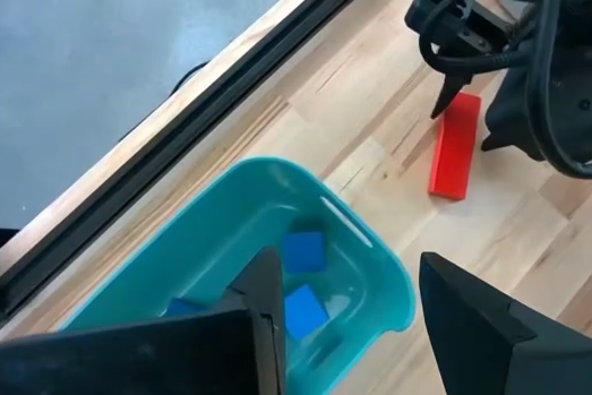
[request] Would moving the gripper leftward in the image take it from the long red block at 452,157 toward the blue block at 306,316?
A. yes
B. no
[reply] A.
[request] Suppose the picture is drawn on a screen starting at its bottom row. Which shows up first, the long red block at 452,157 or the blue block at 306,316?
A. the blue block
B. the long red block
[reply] A.
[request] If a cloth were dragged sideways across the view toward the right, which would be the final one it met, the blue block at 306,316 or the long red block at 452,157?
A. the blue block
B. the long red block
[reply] B.
